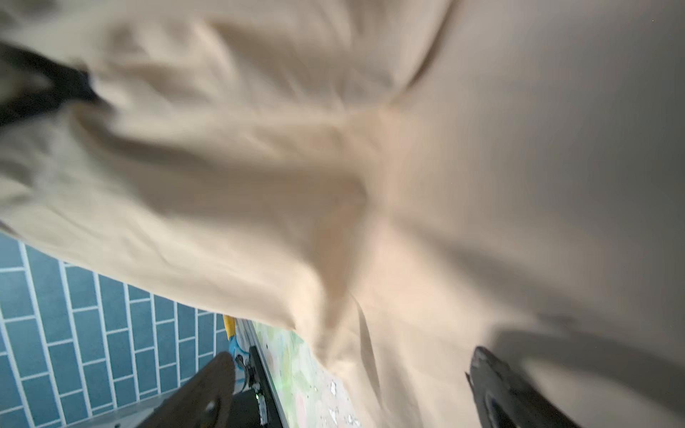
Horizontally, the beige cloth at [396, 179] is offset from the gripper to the right.
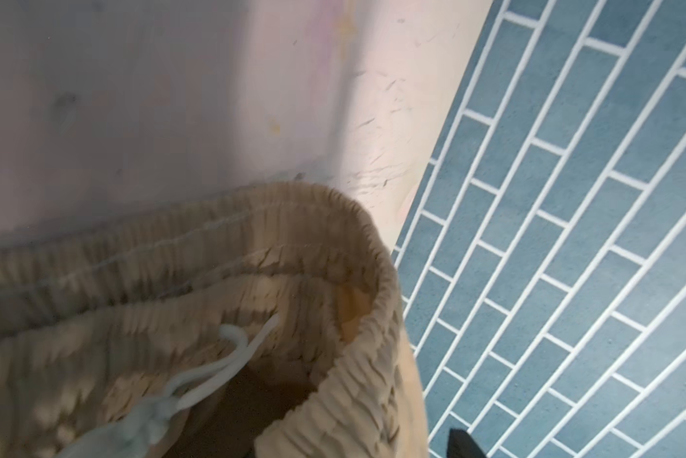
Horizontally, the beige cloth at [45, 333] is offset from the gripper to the left.
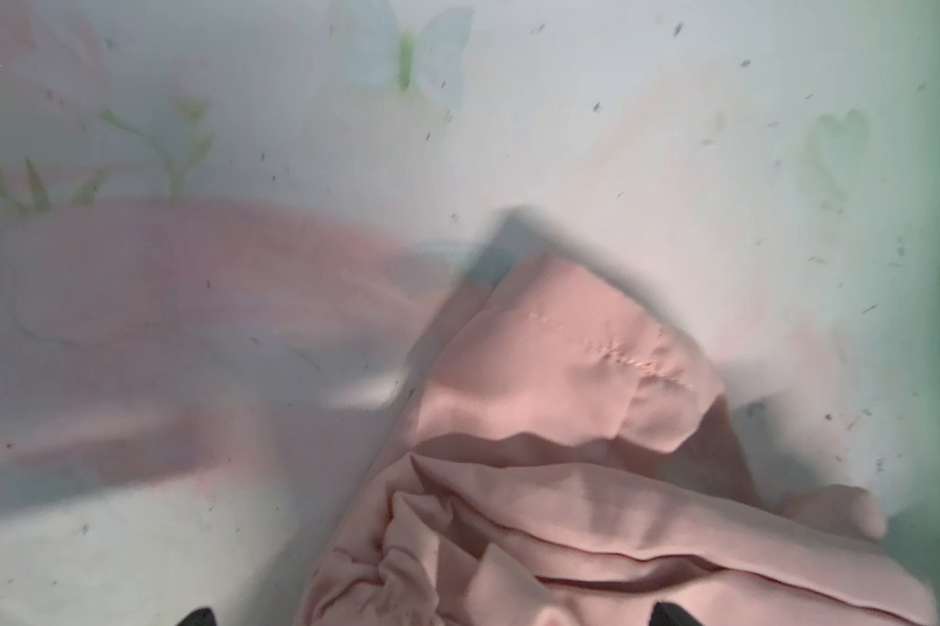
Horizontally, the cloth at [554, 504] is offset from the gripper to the right.
